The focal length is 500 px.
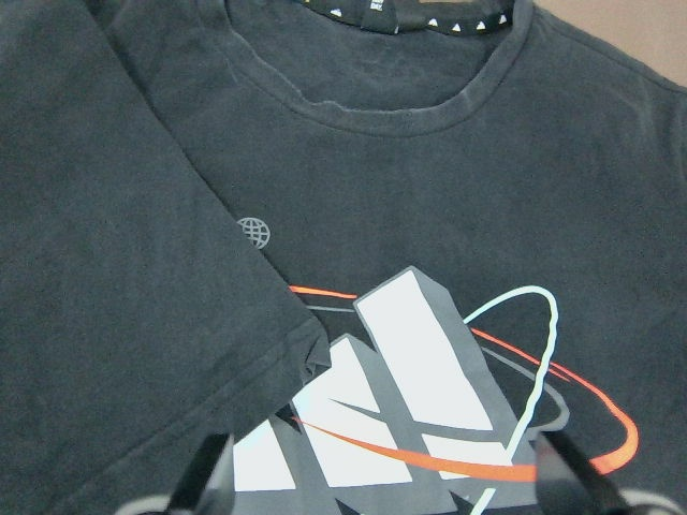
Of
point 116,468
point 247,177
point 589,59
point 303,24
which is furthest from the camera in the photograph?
point 589,59

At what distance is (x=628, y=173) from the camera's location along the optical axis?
31.2 centimetres

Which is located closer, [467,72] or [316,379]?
[316,379]

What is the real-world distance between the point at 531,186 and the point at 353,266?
0.405 ft

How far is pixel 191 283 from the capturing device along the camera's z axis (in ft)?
0.727

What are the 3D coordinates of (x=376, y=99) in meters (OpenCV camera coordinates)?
(0.018, -0.092, 0.285)

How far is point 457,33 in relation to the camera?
30.8cm

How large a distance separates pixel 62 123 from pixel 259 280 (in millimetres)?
114

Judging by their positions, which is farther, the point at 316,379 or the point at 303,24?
the point at 303,24

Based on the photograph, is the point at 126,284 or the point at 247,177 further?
the point at 247,177

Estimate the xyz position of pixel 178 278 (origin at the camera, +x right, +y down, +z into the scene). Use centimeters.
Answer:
(-7.3, 0.8, 22.1)

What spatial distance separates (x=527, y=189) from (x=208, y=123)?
0.596ft

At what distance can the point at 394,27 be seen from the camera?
0.294 m

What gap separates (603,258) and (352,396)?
171 millimetres

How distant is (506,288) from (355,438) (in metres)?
0.113

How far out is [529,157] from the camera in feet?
0.979

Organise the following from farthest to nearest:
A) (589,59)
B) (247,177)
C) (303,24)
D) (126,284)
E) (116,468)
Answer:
(589,59) → (303,24) → (247,177) → (126,284) → (116,468)

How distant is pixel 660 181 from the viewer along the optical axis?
0.316m

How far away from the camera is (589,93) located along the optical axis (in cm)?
32.8

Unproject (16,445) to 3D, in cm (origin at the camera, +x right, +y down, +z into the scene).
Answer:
(-12.2, 6.9, 18.4)

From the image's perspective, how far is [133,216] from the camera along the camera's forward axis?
224mm

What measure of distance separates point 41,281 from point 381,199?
162 mm

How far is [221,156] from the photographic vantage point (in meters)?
0.251
